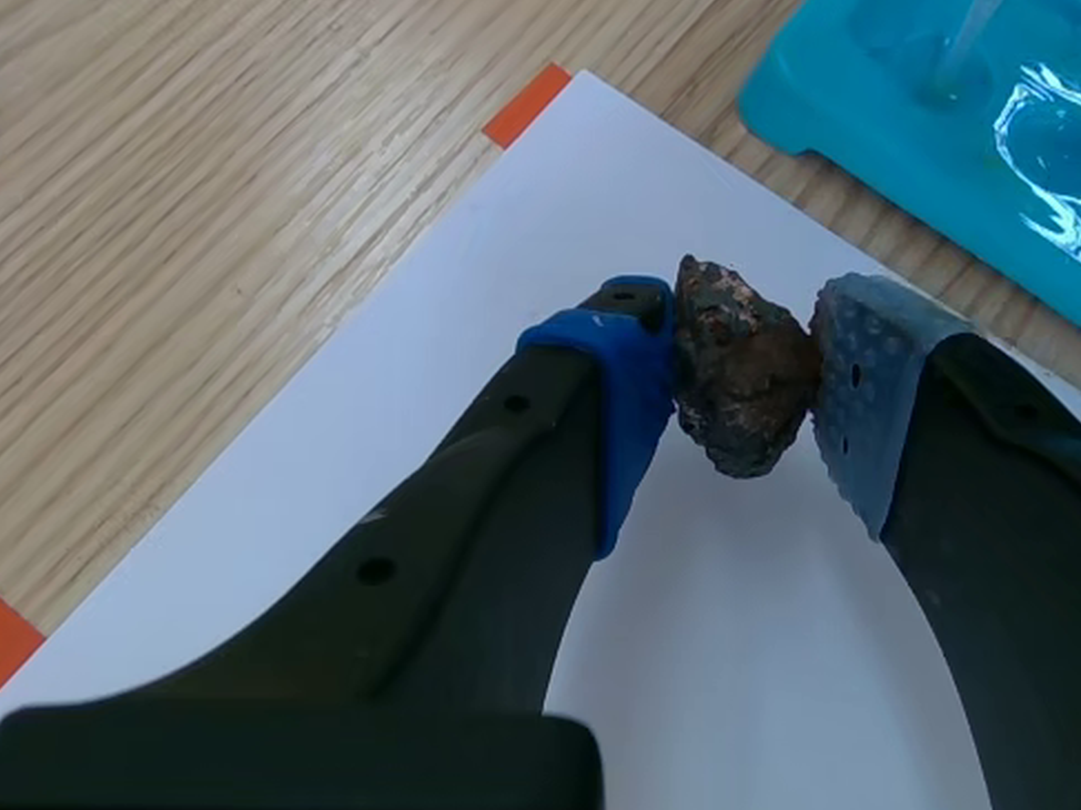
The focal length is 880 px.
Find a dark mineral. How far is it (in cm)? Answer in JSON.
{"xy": [751, 367], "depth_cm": 11.7}
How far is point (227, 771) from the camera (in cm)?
4.8
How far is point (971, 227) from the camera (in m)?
0.139
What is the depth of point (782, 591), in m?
0.124
